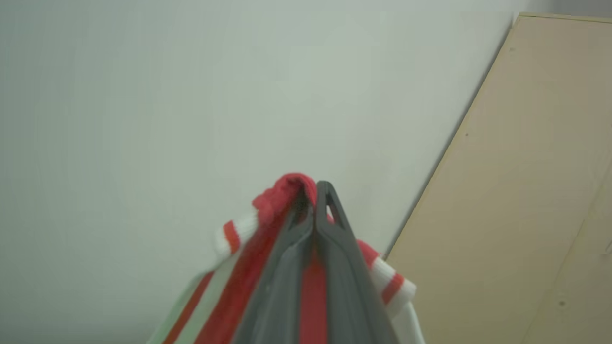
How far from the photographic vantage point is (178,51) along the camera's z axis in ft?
1.359

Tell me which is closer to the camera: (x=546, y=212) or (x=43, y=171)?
(x=43, y=171)

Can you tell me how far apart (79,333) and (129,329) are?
8.6cm

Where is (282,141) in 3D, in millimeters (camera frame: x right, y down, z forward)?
(-52, -68, 595)

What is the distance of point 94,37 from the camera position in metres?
0.341

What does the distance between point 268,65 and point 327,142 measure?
22.2 cm

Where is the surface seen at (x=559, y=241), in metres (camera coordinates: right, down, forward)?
(0.675, 0.183, 0.648)

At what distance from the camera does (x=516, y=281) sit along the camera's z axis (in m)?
0.664

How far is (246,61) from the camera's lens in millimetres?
489

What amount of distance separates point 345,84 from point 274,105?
214 millimetres

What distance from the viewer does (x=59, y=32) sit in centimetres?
31.6

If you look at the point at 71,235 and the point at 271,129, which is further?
the point at 271,129

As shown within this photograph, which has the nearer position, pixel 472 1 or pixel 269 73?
pixel 269 73

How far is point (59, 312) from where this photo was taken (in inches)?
16.08

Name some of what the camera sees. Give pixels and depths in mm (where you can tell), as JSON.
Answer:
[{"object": "beige board", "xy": [548, 193], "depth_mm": 697}, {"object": "pinched red cloth", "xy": [284, 193]}]

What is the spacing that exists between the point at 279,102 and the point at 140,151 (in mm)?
279

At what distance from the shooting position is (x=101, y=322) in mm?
461

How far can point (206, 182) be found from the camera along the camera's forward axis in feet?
1.713
